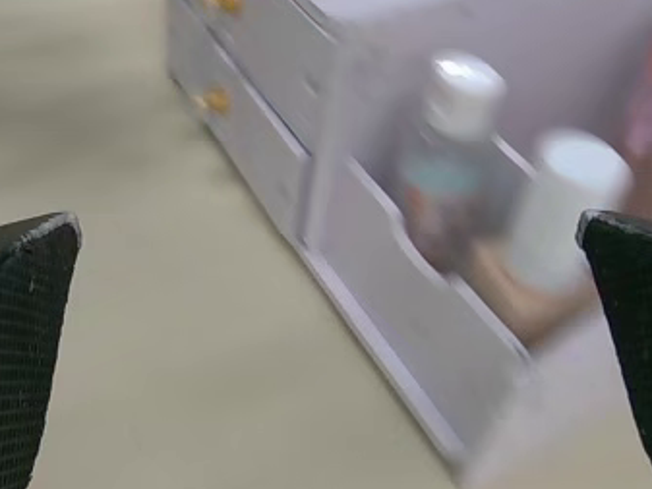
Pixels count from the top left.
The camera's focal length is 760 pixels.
Checking: how far is the point at <302, 113> from my camera right now?
[A] 1.4 in [B] 5.6 in [C] 2.8 in [D] 11.2 in
[D] 11.2 in
Distance, the point at <463, 113> to the point at <482, 186>?
[A] 1.7 in [B] 2.7 in [C] 1.0 in
[C] 1.0 in
Compute the depth of the point at <482, 186> in camera coordinates.
[A] 10.1 in [B] 14.4 in
[A] 10.1 in
distance from camera to the point at <333, 221>?
[A] 11.9 in [B] 24.7 in [C] 51.5 in
[A] 11.9 in
Need to know how much deeper the point at <293, 304> is than the point at <463, 113>.
[A] 2.9 in [B] 5.6 in
[A] 2.9 in
What's the z-distance of the point at <482, 366> from the camera?
[A] 9.6 in [B] 21.0 in [C] 4.4 in
[A] 9.6 in
Camera distance of the point at <401, 20>?
[A] 17.7 in [B] 10.1 in [C] 5.8 in
[B] 10.1 in
